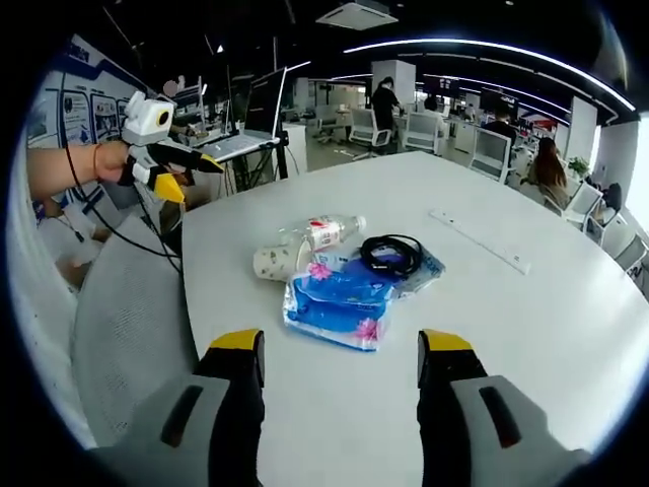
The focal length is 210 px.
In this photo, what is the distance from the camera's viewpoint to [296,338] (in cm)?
26.4

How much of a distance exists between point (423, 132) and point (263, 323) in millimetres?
3035

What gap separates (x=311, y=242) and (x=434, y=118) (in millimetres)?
2873

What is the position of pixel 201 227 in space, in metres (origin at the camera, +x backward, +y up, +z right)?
(-0.488, 0.026, -0.357)

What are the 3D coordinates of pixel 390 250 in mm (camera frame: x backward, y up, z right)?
(-397, -24, 105)

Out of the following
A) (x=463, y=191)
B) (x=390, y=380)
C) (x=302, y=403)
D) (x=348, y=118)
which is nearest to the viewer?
(x=302, y=403)

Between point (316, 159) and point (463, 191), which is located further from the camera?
point (316, 159)

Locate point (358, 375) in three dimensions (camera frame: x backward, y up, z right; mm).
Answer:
(-219, -168, 28)

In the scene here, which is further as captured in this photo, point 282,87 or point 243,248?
point 282,87

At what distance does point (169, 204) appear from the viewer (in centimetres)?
110.3

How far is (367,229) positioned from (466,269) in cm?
22.9

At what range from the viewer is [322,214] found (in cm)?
52.1

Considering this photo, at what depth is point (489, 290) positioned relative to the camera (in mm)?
308

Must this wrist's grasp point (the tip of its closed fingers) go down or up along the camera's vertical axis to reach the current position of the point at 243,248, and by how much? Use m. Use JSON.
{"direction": "up", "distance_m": 0.033}

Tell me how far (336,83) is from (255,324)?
20.136 feet

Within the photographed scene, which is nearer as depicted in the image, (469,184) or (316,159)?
(469,184)

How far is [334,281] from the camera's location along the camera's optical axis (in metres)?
0.31

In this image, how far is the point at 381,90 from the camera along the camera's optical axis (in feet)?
9.36

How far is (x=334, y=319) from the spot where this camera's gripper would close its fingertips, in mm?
146

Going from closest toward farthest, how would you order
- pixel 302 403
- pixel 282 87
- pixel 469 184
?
pixel 302 403 < pixel 282 87 < pixel 469 184

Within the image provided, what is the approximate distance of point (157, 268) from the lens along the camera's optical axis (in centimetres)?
28.8

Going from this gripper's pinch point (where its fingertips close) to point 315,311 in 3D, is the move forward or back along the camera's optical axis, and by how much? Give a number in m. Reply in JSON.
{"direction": "forward", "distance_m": 0.142}

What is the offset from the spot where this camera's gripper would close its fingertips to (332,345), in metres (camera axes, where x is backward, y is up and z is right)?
(-0.128, -0.086, -0.016)

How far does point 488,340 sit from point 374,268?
0.738 feet

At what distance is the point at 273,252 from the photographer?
32.1cm

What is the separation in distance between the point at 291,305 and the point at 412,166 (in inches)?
31.29

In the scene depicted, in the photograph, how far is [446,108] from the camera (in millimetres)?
2751
